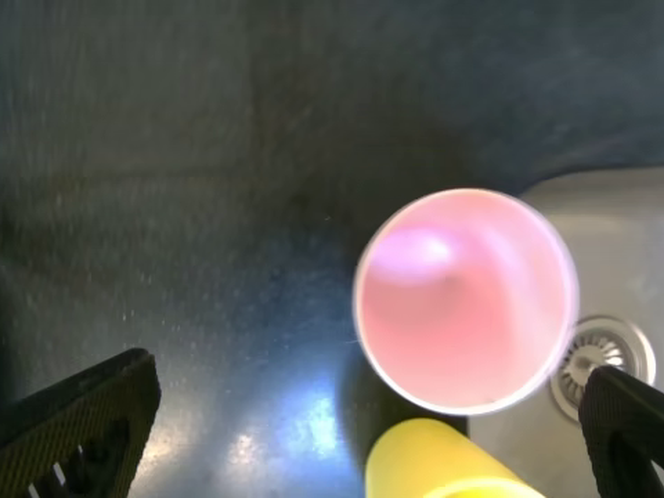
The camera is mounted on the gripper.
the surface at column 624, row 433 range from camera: 73 millimetres.
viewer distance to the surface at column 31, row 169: 211 millimetres.
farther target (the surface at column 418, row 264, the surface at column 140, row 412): The surface at column 418, row 264.
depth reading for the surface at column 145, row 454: 217 millimetres.
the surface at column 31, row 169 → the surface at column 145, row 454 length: 145 millimetres.
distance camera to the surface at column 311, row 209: 229 millimetres.
